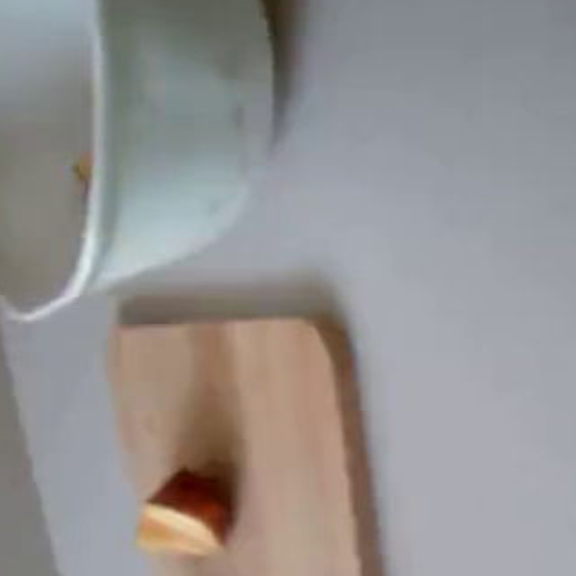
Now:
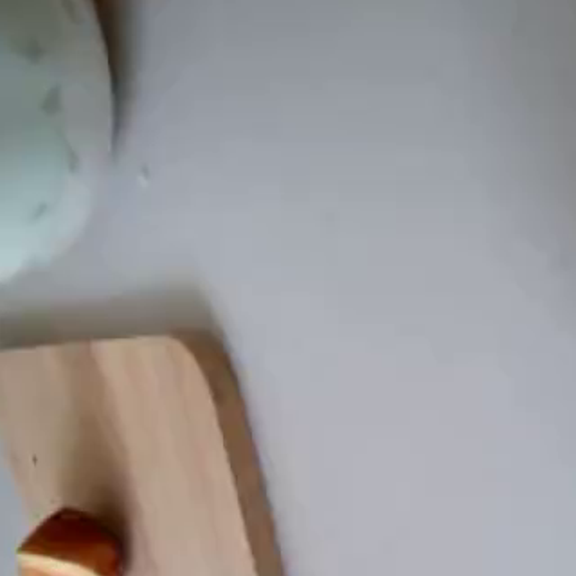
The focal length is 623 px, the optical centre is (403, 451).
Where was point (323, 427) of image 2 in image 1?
[425, 405]
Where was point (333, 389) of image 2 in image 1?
[439, 371]
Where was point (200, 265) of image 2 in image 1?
[324, 258]
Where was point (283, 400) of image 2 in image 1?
[389, 380]
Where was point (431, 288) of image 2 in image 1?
[539, 283]
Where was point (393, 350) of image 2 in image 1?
[498, 337]
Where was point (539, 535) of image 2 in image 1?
out of view
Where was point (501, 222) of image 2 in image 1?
out of view
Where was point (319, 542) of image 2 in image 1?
[411, 511]
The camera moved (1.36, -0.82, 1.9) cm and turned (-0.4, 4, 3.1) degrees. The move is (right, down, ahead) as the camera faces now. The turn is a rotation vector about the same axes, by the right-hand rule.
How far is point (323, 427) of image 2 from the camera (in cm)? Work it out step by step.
Match in image 1: (425, 405)
Lens distortion: small
Corrected for the turn = (425, 405) rotated by (0.4, -4, -3.1) degrees = (379, 401)
Disparity in x = 379 - 323 = 56 px
Pixels from centre = 379 - 403 = -24 px
Depth = (focal length * move right - pixels from centre * move ahead) / disparity = (623 * 1.36 - (-24) * 1.9) / 56 = (847.28 - (-45.6)) / 56 = 892.88 / 56 = 15.9 cm
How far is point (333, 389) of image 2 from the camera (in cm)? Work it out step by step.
Match in image 1: (439, 371)
Lens distortion: small
Corrected for the turn = (439, 371) rotated by (0.4, -4, -3.1) degrees = (391, 366)
Disparity in x = 391 - 333 = 58 px
Pixels from centre = 391 - 403 = -12 px
Depth = (focal length * move right - pixels from centre * move ahead) / disparity = (623 * 1.36 - (-12) * 1.9) / 58 = (847.28 - (-22.8)) / 58 = 870.08 / 58 = 15.0 cm
